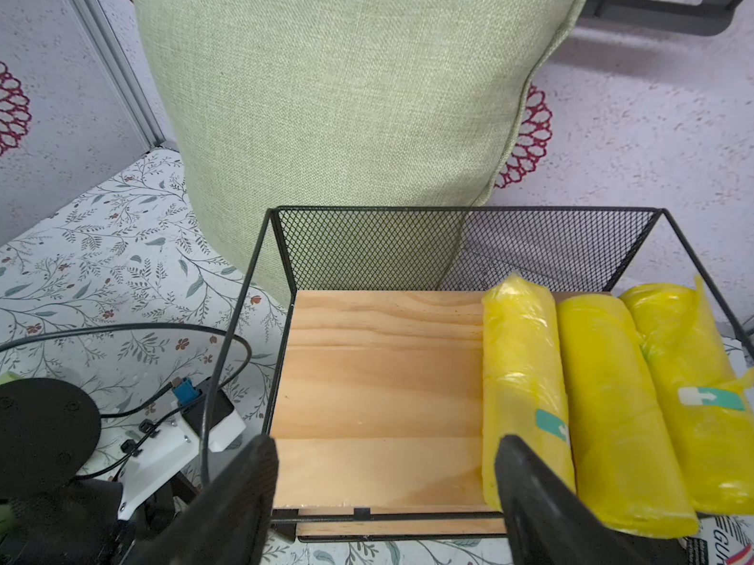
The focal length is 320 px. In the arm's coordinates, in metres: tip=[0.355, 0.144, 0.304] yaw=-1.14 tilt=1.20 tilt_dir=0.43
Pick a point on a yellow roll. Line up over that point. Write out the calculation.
Yellow roll: pixel (630, 480)
Going straight down, the gripper lands at: (384, 521)
Offset right in the image: about 0.126 m
Offset up in the image: about 0.013 m
Image right, in the arm's axes = (cos(yaw), sin(yaw)) = (cos(-1.14), sin(-1.14)) = (0.418, -0.909)
Image up, in the arm's axes = (-sin(yaw), cos(yaw)) = (0.909, 0.418)
Move = offset right * image right + offset up * image up = 0.126 * (0.418, -0.909) + 0.013 * (0.909, 0.418) = (0.064, -0.109) m
New position = tip + move = (0.355, 0.144) + (0.064, -0.109) = (0.419, 0.035) m
Distance to move = sqrt(0.064^2 + (-0.109)^2) = 0.126 m
Already lined up (within 0.02 m)? 0.126 >= 0.02, so no
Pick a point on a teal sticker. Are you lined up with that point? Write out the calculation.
Teal sticker: pixel (550, 424)
Going straight down, the gripper lands at: (384, 521)
Offset right in the image: about 0.091 m
Offset up in the image: about 0.036 m
Image right, in the arm's axes = (cos(yaw), sin(yaw)) = (cos(-1.14), sin(-1.14)) = (0.418, -0.909)
Image up, in the arm's axes = (-sin(yaw), cos(yaw)) = (0.909, 0.418)
Move = offset right * image right + offset up * image up = 0.091 * (0.418, -0.909) + 0.036 * (0.909, 0.418) = (0.071, -0.068) m
New position = tip + move = (0.355, 0.144) + (0.071, -0.068) = (0.426, 0.076) m
Distance to move = sqrt(0.071^2 + (-0.068)^2) = 0.098 m
Lined up (within 0.02 m)? 0.098 >= 0.02, so no
